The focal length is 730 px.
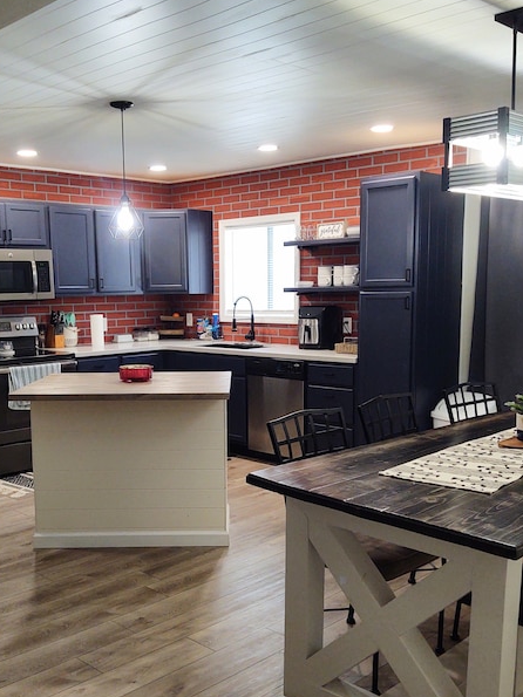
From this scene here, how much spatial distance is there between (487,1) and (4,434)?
4.22 metres

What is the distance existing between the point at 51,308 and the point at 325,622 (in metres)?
4.31

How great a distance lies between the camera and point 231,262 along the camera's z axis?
6940 mm

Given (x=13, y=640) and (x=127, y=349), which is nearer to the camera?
(x=13, y=640)

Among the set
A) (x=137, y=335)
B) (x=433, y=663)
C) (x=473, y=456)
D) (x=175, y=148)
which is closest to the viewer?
(x=433, y=663)

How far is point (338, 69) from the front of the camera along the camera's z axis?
3561 mm

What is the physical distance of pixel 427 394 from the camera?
509 cm

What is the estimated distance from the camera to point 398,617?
85.5 inches

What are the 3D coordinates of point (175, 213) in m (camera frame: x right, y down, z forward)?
(-0.79, -1.22, 6.78)

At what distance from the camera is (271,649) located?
2801 mm

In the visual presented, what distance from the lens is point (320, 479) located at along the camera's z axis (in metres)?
2.44

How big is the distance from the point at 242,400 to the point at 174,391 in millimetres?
2276

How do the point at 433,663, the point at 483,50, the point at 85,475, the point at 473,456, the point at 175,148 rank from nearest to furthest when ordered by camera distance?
the point at 433,663 → the point at 473,456 → the point at 483,50 → the point at 85,475 → the point at 175,148

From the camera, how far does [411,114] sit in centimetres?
453

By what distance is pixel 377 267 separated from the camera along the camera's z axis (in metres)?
5.07

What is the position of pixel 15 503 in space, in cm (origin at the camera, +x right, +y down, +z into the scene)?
(-164, 103, 477)

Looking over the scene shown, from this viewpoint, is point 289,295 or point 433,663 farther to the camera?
point 289,295

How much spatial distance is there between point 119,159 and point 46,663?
430 cm

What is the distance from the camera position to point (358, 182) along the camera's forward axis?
5901 millimetres

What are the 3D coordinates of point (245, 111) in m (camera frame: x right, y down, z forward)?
(-0.10, -1.37, 4.39)

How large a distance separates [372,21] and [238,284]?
4.08m

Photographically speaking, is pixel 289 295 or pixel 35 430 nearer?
pixel 35 430

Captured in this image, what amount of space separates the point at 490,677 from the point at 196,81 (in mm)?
2977
